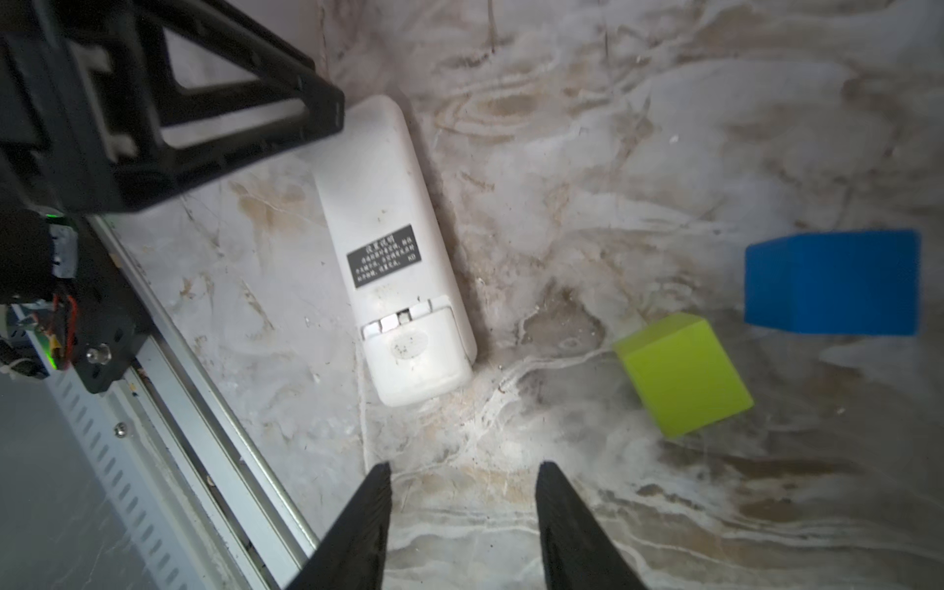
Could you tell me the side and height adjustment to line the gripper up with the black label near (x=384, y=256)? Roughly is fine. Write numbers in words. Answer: Left by four centimetres, up by three centimetres
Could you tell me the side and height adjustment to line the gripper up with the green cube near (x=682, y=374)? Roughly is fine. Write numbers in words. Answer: Right by eight centimetres, up by one centimetre
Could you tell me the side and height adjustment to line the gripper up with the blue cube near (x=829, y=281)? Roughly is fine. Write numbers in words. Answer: Right by eleven centimetres, up by four centimetres
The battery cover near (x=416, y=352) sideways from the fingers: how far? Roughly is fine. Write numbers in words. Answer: Left by two centimetres
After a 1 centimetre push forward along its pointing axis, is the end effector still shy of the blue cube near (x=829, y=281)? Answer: Yep
